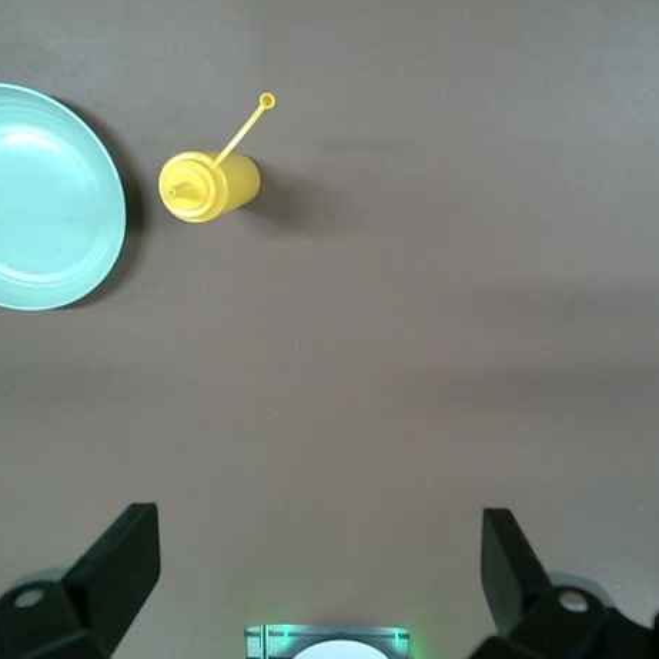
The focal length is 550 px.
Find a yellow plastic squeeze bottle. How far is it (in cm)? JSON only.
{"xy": [201, 184], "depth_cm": 36.8}
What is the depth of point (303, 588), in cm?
64.4
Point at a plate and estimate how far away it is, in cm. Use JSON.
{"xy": [13, 206], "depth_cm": 51.1}
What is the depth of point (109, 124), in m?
0.50
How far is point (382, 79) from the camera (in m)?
0.49
